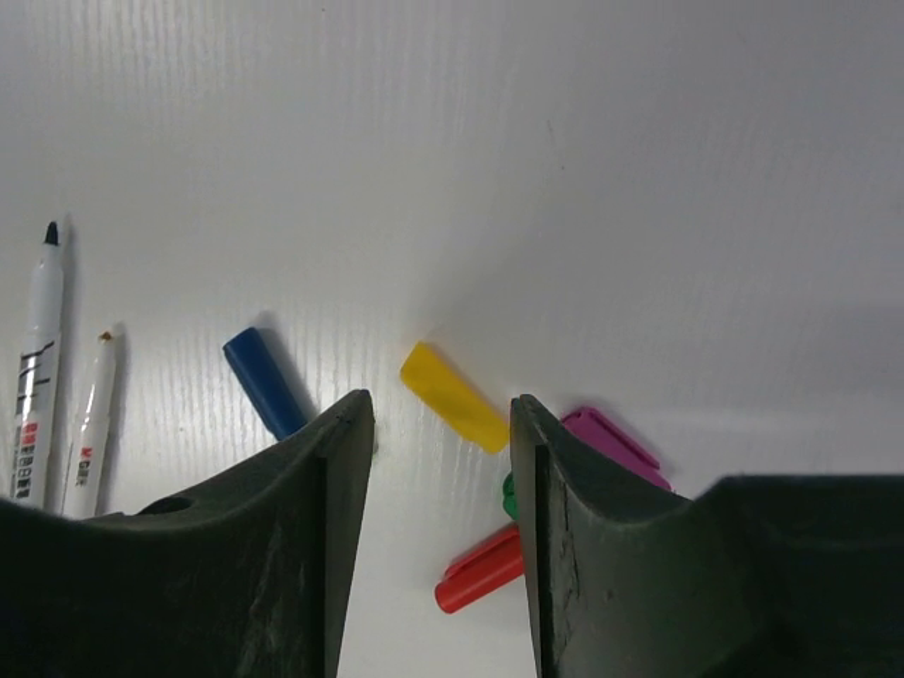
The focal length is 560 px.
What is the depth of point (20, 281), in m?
0.176
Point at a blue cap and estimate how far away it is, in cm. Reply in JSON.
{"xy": [249, 359], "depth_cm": 17.0}
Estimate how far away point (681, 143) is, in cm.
15.3
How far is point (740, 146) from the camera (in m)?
0.152
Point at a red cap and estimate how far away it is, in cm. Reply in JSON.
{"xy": [495, 561], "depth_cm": 18.6}
